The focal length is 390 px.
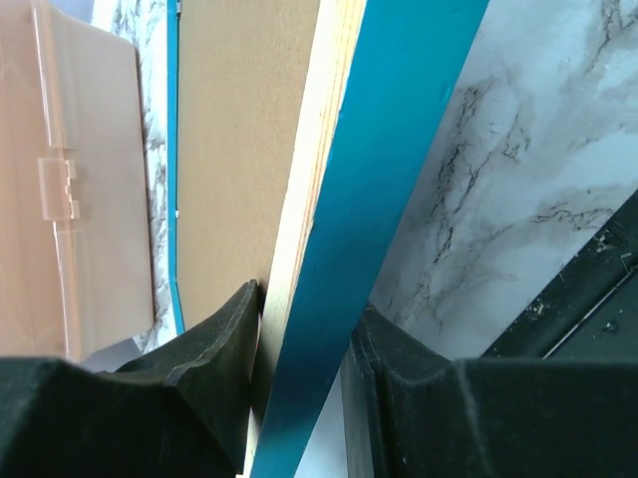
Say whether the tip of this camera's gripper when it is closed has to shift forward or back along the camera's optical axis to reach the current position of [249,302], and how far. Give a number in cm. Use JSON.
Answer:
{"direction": "back", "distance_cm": 3.0}

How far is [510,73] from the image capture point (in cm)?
24.8

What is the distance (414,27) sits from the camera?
60mm

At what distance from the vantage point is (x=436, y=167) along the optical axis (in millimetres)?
285

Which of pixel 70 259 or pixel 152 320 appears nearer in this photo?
pixel 70 259

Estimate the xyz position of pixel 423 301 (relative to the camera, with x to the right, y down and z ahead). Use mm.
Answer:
(79, 45, 303)

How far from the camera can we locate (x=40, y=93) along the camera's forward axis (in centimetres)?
42.5

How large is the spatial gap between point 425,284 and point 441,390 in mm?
272

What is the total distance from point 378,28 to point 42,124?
49.6 centimetres

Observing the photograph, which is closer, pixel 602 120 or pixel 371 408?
pixel 371 408

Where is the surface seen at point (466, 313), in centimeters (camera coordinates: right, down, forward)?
(10.5, 5.1, 28.3)

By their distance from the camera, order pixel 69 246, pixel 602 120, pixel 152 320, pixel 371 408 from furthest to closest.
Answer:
pixel 152 320
pixel 69 246
pixel 602 120
pixel 371 408

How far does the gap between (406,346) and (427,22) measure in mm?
62

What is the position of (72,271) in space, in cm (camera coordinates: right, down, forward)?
(-29.0, 3.2, 45.0)

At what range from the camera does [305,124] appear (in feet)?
0.269

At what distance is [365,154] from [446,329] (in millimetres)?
250

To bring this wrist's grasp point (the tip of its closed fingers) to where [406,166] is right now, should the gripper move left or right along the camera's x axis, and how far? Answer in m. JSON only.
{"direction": "right", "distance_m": 0.023}

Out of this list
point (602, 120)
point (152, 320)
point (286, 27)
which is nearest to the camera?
point (286, 27)

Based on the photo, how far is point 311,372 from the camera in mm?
107

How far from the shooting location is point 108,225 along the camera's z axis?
1.597ft

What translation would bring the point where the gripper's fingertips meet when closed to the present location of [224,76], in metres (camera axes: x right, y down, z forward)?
(-0.043, -0.105, 0.050)

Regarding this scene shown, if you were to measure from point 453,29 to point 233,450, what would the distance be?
0.095m

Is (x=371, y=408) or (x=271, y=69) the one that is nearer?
(x=371, y=408)

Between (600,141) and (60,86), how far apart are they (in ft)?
1.693

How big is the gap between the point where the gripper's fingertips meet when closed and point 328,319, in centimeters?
5.3

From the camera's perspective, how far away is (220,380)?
79 millimetres

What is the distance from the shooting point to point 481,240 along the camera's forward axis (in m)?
0.270
